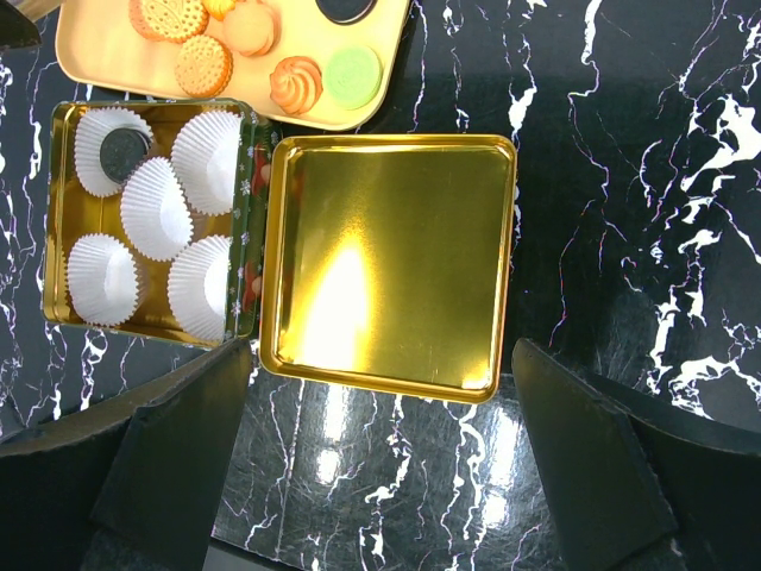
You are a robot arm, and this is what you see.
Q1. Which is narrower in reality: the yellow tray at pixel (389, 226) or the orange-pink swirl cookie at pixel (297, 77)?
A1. The orange-pink swirl cookie.

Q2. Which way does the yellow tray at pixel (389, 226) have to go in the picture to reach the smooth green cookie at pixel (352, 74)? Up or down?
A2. Up.

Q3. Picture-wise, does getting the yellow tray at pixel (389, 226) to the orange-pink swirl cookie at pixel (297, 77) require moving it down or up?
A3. Up.

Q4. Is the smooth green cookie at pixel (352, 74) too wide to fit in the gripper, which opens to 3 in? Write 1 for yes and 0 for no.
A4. 0

